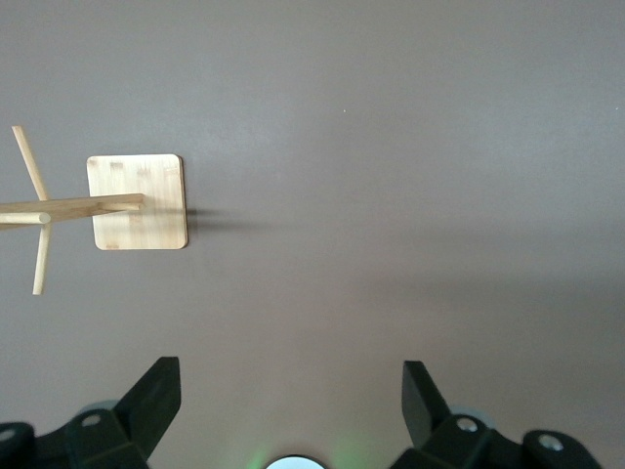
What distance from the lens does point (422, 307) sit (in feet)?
2.170

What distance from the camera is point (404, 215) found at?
2.092ft

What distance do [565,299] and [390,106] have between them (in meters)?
0.450

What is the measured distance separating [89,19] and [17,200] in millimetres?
332

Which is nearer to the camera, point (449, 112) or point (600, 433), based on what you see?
point (449, 112)

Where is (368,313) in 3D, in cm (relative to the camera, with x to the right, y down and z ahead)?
(9.3, 13.1, 66.7)

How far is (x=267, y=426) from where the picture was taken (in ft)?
2.324

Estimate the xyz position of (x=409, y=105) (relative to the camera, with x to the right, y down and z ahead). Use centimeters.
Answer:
(15.2, -21.6, 61.0)

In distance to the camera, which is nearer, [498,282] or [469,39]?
[469,39]

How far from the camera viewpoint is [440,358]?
67.5 cm

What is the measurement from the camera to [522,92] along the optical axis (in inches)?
23.65

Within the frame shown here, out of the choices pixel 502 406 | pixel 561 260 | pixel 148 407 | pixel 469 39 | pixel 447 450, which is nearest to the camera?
pixel 447 450

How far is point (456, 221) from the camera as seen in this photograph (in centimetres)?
63.6

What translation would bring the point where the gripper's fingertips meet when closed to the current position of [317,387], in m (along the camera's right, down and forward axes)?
(0.015, 0.210, 0.528)

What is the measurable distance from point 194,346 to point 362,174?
16.91 inches

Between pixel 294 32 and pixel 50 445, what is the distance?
62.9cm

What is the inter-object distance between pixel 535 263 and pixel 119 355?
762mm

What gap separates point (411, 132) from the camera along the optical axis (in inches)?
24.27

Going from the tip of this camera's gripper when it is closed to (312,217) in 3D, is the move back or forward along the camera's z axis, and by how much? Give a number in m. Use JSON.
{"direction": "forward", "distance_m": 0.479}

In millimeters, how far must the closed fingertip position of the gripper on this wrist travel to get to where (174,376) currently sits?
49

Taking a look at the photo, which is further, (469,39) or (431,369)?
(431,369)

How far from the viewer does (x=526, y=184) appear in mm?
623

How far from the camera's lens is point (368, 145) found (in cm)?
62.2

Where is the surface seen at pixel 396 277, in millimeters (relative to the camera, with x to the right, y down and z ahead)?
(141, 66, 655)

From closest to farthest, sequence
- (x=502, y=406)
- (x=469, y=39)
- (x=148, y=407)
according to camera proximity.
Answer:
(x=148, y=407)
(x=469, y=39)
(x=502, y=406)

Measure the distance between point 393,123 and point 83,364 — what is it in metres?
0.708

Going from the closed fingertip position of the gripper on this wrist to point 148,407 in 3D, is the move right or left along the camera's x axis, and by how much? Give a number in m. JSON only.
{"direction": "left", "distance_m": 0.045}
